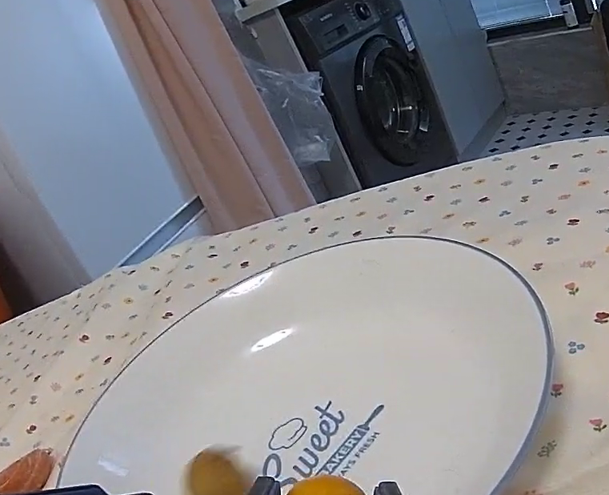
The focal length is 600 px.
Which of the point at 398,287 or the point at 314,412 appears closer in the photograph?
the point at 314,412

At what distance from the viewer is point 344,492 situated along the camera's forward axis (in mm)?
123

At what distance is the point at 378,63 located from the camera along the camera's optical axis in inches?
70.68

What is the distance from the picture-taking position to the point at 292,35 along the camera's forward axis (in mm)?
1547

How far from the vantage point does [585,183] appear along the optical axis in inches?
13.19

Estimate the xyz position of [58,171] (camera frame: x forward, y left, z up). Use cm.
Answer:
(102.9, 44.7, 15.2)

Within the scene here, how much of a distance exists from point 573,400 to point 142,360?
202mm

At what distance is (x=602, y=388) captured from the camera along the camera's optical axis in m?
0.193

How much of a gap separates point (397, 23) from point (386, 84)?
10.47 inches

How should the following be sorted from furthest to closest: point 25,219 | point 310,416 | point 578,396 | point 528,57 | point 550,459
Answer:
point 528,57 → point 25,219 → point 310,416 → point 578,396 → point 550,459

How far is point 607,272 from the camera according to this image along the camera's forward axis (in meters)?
0.251

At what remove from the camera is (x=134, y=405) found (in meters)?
0.271

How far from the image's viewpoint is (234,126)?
1.279 m

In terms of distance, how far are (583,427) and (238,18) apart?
1482 mm

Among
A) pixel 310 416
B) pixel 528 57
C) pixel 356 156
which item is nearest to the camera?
pixel 310 416

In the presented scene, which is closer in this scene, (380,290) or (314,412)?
(314,412)

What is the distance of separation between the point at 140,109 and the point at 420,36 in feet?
4.069

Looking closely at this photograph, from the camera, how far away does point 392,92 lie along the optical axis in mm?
1850

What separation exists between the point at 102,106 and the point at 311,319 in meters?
0.966

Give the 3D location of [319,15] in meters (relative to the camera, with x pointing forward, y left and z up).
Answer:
(1.612, -0.038, 0.662)

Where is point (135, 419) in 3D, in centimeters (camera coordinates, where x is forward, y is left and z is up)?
(26.6, 8.0, -7.9)

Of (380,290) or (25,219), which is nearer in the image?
(380,290)

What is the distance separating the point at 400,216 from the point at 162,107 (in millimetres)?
924
